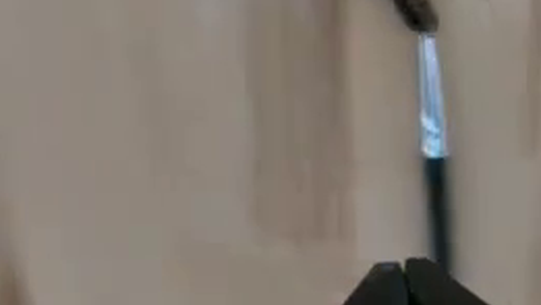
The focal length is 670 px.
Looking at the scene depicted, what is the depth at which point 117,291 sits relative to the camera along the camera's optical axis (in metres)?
0.192

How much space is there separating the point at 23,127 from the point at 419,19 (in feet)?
0.344

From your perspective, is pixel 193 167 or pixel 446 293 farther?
pixel 193 167

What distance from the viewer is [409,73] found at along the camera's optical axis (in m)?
0.166

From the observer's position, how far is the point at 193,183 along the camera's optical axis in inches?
7.10

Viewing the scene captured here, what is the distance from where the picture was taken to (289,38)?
0.545 feet

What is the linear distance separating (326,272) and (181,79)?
0.214 ft

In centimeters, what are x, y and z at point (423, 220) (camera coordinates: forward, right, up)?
(17.7, 4.2, -1.8)

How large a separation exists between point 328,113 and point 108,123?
0.057 meters

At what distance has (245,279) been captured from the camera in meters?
0.188

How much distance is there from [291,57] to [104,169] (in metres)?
0.058

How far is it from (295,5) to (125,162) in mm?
61

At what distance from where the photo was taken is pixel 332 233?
18.1 cm

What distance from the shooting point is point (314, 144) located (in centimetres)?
17.4

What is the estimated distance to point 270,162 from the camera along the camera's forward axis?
0.176 metres

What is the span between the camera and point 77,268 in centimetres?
19.2

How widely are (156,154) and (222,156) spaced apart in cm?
1.7

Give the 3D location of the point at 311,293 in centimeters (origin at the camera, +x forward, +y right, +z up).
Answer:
(18.7, 1.2, -4.0)

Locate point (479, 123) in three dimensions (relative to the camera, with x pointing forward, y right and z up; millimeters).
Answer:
(168, 54, 7)

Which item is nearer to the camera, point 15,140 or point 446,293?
point 446,293
